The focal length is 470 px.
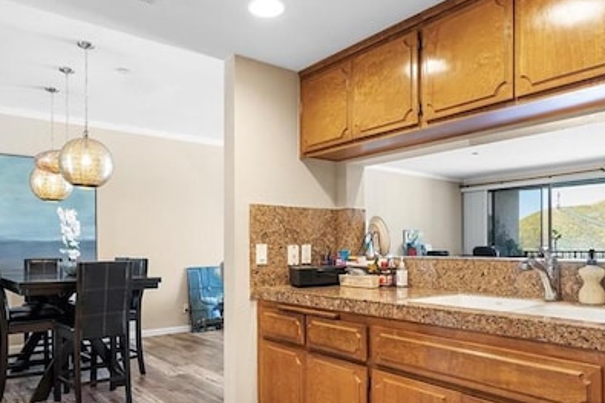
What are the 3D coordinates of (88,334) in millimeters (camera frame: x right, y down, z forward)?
(-1561, 973, 3324)

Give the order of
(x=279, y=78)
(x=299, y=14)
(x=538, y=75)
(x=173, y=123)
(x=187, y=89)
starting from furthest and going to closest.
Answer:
1. (x=173, y=123)
2. (x=187, y=89)
3. (x=279, y=78)
4. (x=299, y=14)
5. (x=538, y=75)

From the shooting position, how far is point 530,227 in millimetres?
2293

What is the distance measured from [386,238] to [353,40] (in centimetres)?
116

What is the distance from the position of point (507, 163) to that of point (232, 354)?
1.82 metres

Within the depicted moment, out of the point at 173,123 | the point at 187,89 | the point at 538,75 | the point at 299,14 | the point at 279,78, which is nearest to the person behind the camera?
the point at 538,75

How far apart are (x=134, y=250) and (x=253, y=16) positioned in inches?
162

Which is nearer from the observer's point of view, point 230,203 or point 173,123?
point 230,203

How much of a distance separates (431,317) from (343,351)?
1.77 ft

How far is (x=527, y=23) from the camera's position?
196 cm

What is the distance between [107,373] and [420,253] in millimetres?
3160

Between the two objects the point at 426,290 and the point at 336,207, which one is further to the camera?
the point at 336,207

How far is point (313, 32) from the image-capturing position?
2.57 m

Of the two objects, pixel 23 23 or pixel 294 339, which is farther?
pixel 23 23

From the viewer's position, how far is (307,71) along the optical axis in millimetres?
3025

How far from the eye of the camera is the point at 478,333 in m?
1.63

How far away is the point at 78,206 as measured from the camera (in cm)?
537

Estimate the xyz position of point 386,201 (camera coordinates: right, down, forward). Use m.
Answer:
(0.54, 0.01, 3.05)

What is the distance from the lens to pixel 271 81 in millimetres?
2965

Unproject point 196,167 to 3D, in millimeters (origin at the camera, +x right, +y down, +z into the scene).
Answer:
(-1432, -438, 6425)

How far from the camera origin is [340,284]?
2.75 meters

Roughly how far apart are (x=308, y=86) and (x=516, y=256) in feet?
5.19

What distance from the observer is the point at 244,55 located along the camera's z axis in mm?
2846
